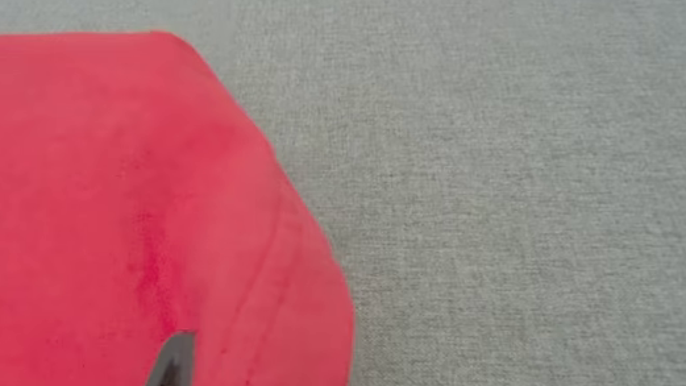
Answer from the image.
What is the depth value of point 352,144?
Depth: 0.25 m.
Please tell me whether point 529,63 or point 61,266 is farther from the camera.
point 529,63
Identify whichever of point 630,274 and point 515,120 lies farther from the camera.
Farther: point 515,120
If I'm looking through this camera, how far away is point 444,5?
Somewhere near 0.32 m.
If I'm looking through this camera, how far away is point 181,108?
Estimated at 0.17 m.
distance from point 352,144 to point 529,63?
approx 0.09 m
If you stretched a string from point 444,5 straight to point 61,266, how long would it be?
About 0.23 m, straight-line.
